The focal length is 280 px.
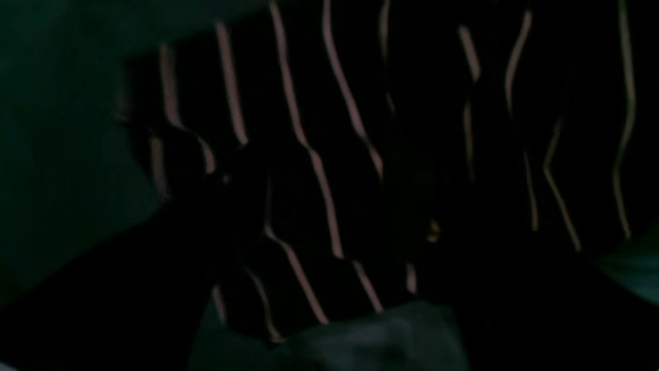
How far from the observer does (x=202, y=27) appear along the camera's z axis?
0.155 m

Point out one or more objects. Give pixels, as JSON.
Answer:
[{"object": "striped fabric", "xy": [330, 155]}]

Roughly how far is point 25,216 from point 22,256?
31 mm

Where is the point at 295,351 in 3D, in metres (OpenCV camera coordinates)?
(-0.027, 0.112, 0.192)

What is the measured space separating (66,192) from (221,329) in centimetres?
13.9

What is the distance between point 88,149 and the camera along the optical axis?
0.179 metres

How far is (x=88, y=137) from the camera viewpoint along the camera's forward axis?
0.178 meters

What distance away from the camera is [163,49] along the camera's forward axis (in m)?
0.159

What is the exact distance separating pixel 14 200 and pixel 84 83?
101 millimetres

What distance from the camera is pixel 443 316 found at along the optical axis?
0.591 ft

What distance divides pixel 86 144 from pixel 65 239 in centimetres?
7.0

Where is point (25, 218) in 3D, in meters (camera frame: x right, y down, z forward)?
(-0.216, 0.021, 0.191)

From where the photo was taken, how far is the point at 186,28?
159 mm

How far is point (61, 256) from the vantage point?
0.193 metres

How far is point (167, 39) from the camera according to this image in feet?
0.528
